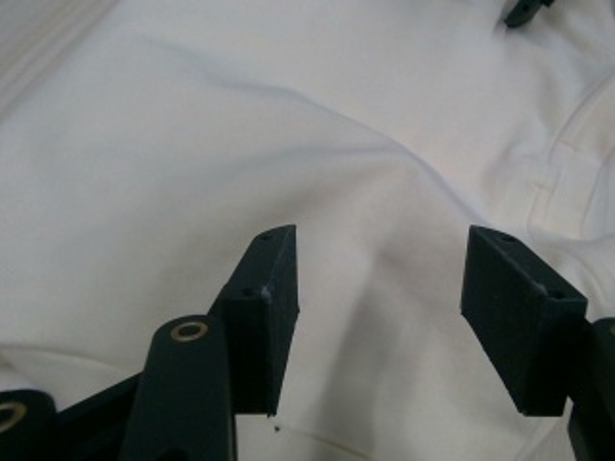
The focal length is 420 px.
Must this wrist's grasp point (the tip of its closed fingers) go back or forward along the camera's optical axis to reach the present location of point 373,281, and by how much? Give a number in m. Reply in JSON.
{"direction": "forward", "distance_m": 0.061}

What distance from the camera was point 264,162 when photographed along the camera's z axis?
0.629 ft

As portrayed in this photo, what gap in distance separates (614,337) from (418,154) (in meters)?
0.146

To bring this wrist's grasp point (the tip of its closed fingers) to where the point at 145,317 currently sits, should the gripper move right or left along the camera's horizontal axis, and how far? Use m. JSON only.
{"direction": "left", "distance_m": 0.081}

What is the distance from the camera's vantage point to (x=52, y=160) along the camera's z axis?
18.7 cm

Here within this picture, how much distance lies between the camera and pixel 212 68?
0.210 m

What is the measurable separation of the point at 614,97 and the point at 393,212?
156 mm

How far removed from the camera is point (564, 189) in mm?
195

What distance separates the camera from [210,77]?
0.681 ft

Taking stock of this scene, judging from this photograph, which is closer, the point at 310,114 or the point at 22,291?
the point at 22,291

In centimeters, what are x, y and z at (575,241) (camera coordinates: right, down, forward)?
(12.6, 0.5, 18.4)

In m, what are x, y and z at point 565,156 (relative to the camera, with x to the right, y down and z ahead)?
(0.133, -0.038, 0.203)

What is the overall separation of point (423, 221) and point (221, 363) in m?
0.140

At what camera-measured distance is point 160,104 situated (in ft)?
0.656

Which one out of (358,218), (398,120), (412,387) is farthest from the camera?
(398,120)

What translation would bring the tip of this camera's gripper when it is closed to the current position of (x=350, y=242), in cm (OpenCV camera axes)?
(-0.1, -0.2, 6.7)

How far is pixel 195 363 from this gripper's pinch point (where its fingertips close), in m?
0.062

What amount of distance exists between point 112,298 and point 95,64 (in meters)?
0.115

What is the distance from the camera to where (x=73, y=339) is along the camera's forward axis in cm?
15.9

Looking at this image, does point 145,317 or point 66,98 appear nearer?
point 145,317

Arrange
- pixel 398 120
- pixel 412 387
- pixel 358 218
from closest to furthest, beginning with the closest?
pixel 412 387, pixel 358 218, pixel 398 120

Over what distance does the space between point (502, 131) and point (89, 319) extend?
205 millimetres

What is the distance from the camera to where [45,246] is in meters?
0.172

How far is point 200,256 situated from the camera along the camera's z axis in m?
0.174

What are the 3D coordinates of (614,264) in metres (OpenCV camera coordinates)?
(0.143, 0.016, 0.181)

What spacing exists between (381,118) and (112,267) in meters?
0.138

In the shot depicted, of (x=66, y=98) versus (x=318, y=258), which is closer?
(x=318, y=258)
